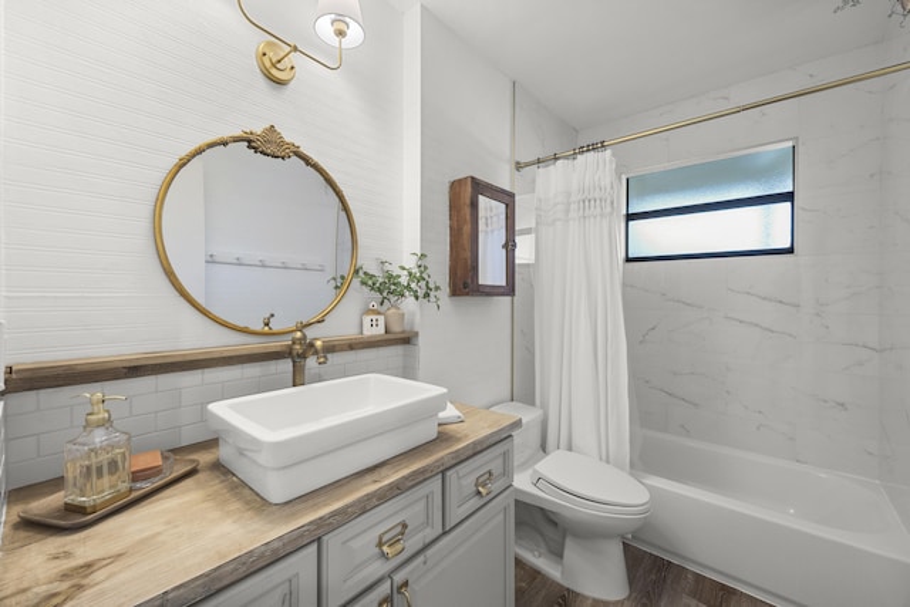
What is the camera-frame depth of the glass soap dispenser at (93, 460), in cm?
72.5
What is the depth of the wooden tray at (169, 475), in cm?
70.3
